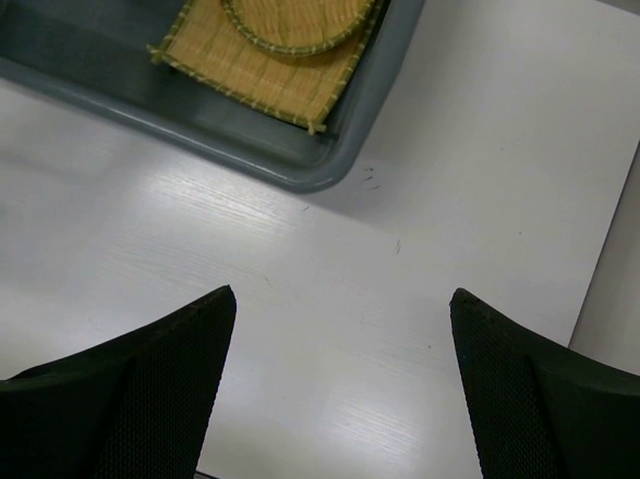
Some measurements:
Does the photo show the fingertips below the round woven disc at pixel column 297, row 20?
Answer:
Yes.
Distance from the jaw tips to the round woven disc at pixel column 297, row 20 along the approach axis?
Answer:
The round woven disc at pixel column 297, row 20 is 41.2 centimetres ahead.
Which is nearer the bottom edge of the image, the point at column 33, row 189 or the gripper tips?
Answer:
The gripper tips are closer to the bottom edge than the point at column 33, row 189.
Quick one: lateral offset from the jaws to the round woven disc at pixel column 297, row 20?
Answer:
From here, 6.6 centimetres to the left.
